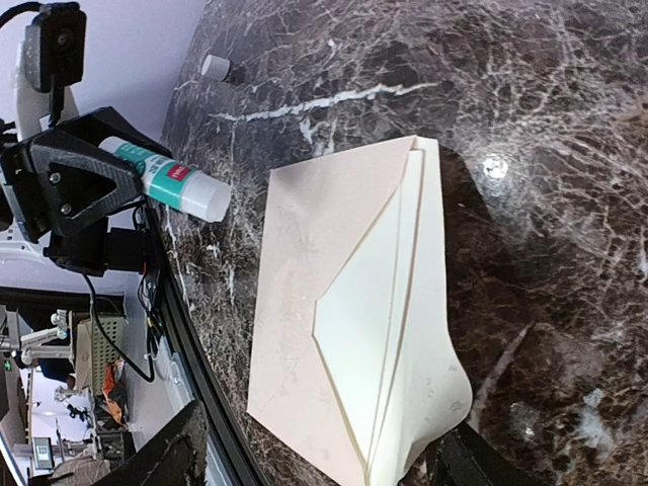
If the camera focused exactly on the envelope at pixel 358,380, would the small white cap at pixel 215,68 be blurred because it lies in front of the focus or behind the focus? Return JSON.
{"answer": "behind the focus"}
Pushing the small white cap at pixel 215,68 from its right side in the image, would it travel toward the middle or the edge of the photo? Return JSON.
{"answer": "the edge"}
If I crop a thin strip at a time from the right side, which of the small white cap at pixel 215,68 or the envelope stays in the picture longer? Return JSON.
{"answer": "the small white cap"}
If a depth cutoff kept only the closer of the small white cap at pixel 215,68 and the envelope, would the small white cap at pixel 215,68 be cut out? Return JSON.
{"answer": "yes"}
